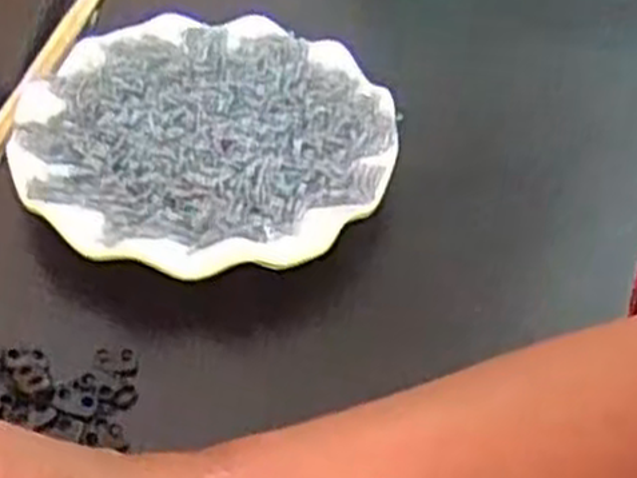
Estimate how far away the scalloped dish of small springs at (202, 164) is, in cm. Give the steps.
Edges: (6, 146), (398, 146)
Real size ≈ 19.4 cm
Size in the image = 398 - 6 = 392 px
Focal length ≈ 1030 px
Distance from the camera = focal length × real size / size in the image = 1030 × 19.4 / 392 = 51.0 cm
